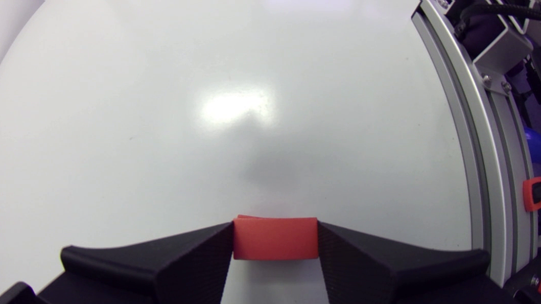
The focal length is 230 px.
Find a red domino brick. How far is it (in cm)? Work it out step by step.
Pixel: (275, 238)
Edge pixels: (275, 217), (275, 260)
Span in the image = 260 - 217 = 43 px
Physical span ≈ 2.7 cm
Depth = focal length · physical span / span in the image = 230 · 2.7 / 43 = 14.4 cm
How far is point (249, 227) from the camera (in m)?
0.138
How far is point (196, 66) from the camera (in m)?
0.165
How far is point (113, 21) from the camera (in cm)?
18.6
